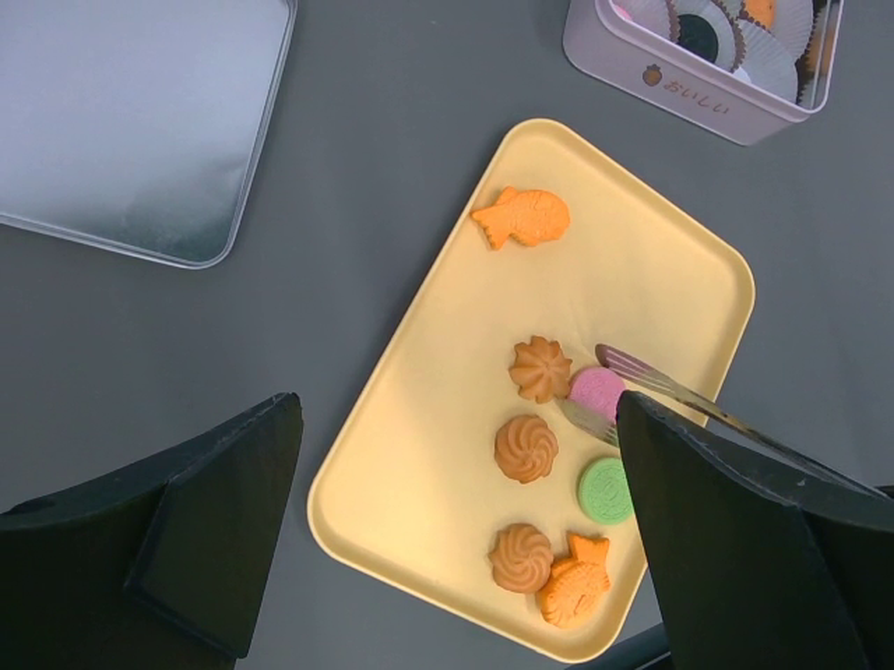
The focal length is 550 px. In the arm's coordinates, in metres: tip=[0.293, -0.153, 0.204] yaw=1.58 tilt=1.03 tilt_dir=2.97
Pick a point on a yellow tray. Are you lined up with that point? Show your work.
Yellow tray: pixel (419, 419)
Where the gripper would land if it went straight down: (370, 406)
Error right in the picture ≈ 0.030 m
Error up in the picture ≈ -0.007 m
Picture right, in the arm's axes = (cos(yaw), sin(yaw)) = (cos(1.58), sin(1.58)) = (-0.009, 1.000)
Picture up, in the arm's axes = (-sin(yaw), cos(yaw)) = (-1.000, -0.009)
Move = error right × picture right + error up × picture up = 0.030 × (-0.009, 1.000) + (-0.007) × (-1.000, -0.009) = (0.007, 0.030) m
Target = tip + move = (0.293, -0.153) + (0.007, 0.030) = (0.300, -0.123) m
Length of the move = √(0.007² + 0.030²) = 0.031 m
Lined up (within 0.02 m)? 0.031 ≥ 0.02, so no
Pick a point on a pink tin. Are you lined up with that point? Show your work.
Pink tin: pixel (685, 95)
Where the gripper would land if it went straight down: (370, 406)
Error right in the picture ≈ 0.211 m
Error up in the picture ≈ 0.216 m
Picture right, in the arm's axes = (cos(yaw), sin(yaw)) = (cos(1.58), sin(1.58)) = (-0.009, 1.000)
Picture up, in the arm's axes = (-sin(yaw), cos(yaw)) = (-1.000, -0.009)
Move = error right × picture right + error up × picture up = 0.211 × (-0.009, 1.000) + 0.216 × (-1.000, -0.009) = (-0.218, 0.209) m
Target = tip + move = (0.293, -0.153) + (-0.218, 0.209) = (0.075, 0.056) m
Length of the move = √((-0.218)² + 0.209²) = 0.302 m
Lined up (within 0.02 m)? 0.302 ≥ 0.02, so no
